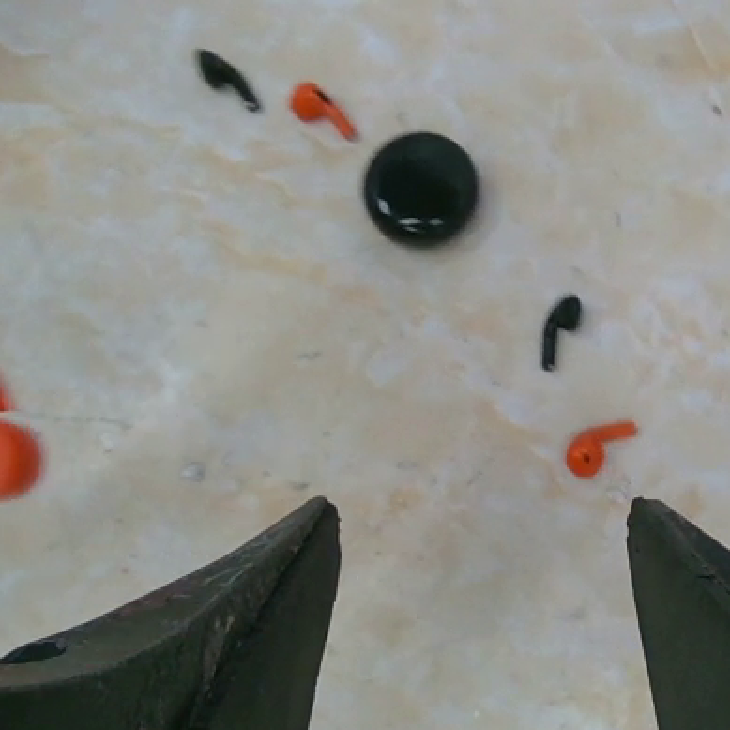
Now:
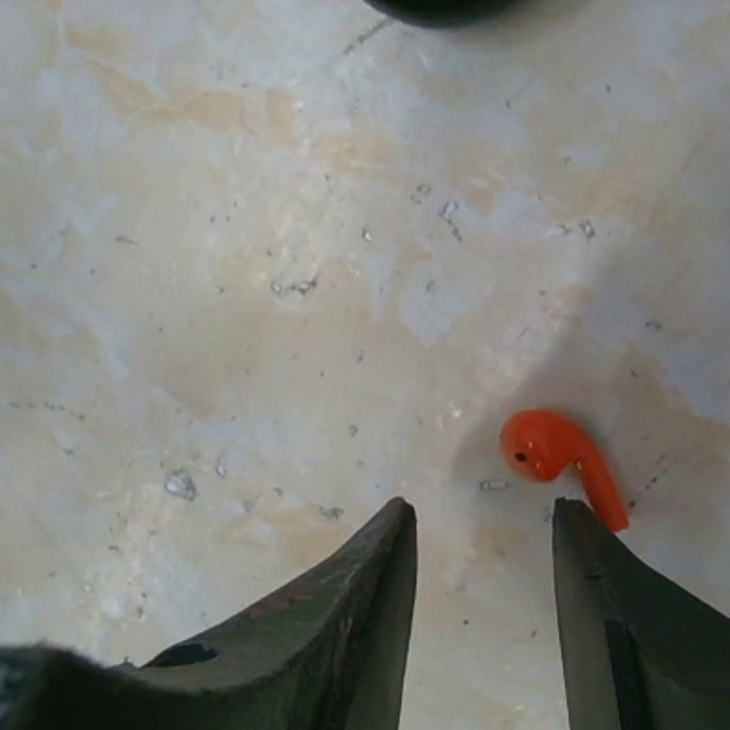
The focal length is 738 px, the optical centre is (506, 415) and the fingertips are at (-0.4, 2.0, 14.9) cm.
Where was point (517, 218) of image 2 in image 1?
[432, 331]
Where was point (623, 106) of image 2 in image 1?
[484, 290]
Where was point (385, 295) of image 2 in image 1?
[358, 361]
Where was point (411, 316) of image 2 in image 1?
[371, 372]
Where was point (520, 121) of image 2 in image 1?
[438, 291]
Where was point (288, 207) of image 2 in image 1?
[310, 316]
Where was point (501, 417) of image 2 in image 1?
[414, 426]
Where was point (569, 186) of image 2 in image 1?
[459, 319]
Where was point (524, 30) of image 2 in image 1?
[443, 255]
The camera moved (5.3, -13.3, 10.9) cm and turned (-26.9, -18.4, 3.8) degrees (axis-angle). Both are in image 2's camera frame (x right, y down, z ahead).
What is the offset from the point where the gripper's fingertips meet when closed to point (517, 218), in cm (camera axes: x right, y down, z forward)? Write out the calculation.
Match in image 1: (432, 331)
Lens distortion: small
Without the rotation = (432, 331) rotated by (26.9, 18.4, -3.8) degrees = (665, -83)
Disparity in y = -83 - 218 = -301 px
Pixels from centre = -83 - 415 = -498 px
Depth = (focal length · move down - pixels from centre · move ahead) / disparity = (738 · (-13.3) - (-498) · 10.9) / (-301) = (-9815.4 - (-5428.2)) / (-301) = -4387.2 / (-301) = 14.6 cm
Right of the camera = (x - centre x) · depth / focal length = (517 - 506) · 14.6 / 738 = 0.2 cm
Down from the camera = (y - centre y) · depth / focal length = (218 - 415) · 14.6 / 738 = -3.9 cm
From the fingertips = (right, down, depth) - fingertips = (0.2, -3.9, 14.6) - (-0.4, 2.0, 14.9) = (0.6, -5.9, -0.3) cm
Would closing now pinch that exact spot? no
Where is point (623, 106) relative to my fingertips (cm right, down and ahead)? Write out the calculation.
Match in image 1: (484, 290)
Lens distortion: small
Without the rotation = (484, 290) rotated by (26.9, 18.4, -3.8) degrees = (731, -159)
Disparity in y = -159 - 106 = -265 px
Pixels from centre = -159 - 415 = -574 px
Depth = (focal length · move down - pixels from centre · move ahead) / disparity = (738 · (-13.3) - (-574) · 10.9) / (-265) = (-9815.4 - (-6256.6)) / (-265) = -3558.8 / (-265) = 13.4 cm
Right of the camera = (x - centre x) · depth / focal length = (623 - 506) · 13.4 / 738 = 2.1 cm
Down from the camera = (y - centre y) · depth / focal length = (106 - 415) · 13.4 / 738 = -5.6 cm
From the fingertips = (right, down, depth) - fingertips = (2.1, -5.6, 13.4) - (-0.4, 2.0, 14.9) = (2.5, -7.6, -1.5) cm
Would closing now pinch that exact spot? no
